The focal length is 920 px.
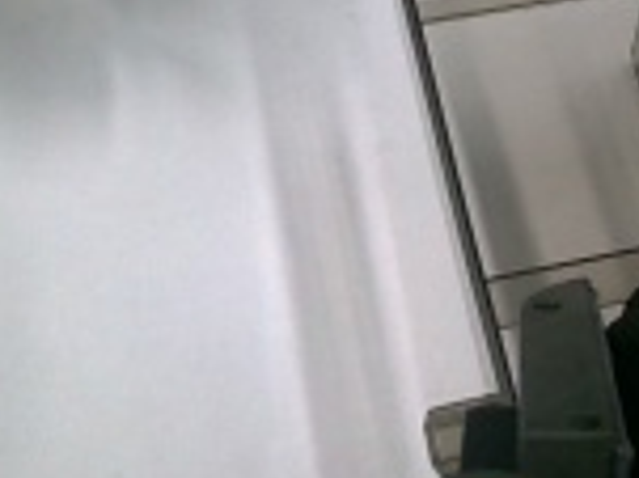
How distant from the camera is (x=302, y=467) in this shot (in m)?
0.183

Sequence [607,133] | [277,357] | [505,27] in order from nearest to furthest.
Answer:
1. [277,357]
2. [607,133]
3. [505,27]

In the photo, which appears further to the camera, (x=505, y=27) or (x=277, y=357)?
(x=505, y=27)

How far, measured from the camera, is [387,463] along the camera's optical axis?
7.12 inches

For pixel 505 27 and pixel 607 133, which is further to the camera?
pixel 505 27

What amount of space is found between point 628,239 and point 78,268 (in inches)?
4.70

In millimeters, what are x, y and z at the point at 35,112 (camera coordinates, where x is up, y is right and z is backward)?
(29, -63, -237)

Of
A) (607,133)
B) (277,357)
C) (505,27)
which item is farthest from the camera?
(505,27)

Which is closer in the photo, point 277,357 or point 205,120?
point 277,357

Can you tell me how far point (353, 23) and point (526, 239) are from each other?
7.6cm

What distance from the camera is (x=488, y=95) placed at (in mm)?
226

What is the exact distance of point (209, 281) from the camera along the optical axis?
20.7 cm

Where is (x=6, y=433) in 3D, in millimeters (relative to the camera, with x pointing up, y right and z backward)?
(-38, -59, -195)

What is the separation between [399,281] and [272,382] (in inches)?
1.35

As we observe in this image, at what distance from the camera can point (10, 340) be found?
20.6cm

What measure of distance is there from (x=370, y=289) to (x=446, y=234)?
0.021 metres

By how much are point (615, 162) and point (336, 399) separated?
0.283ft

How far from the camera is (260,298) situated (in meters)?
0.204

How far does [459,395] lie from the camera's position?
186 millimetres

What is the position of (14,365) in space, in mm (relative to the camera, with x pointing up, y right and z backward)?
(-26, -59, -202)

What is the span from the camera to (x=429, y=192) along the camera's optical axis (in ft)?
0.698

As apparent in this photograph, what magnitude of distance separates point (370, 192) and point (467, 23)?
5.7cm

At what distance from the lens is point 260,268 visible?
20.8cm
